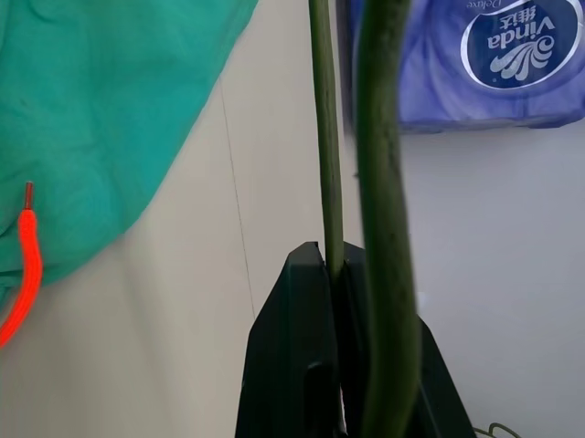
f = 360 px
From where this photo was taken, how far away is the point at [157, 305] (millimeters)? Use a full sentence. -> The distance between the lens and the point at [157, 305] is 198 mm.
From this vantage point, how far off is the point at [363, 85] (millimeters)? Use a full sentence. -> The camera sees the point at [363, 85] at a depth of 66 mm.
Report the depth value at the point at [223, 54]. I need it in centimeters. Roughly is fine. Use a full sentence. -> The camera is separated from the point at [223, 54] by 24 cm.
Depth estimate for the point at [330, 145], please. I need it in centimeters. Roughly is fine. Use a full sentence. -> Measured from the camera, the point at [330, 145] is 9 cm away.
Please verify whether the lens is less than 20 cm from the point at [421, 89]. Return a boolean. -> false
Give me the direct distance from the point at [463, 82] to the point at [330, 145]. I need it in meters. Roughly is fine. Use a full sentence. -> The actual distance between the point at [463, 82] and the point at [330, 145] is close to 0.40 m.
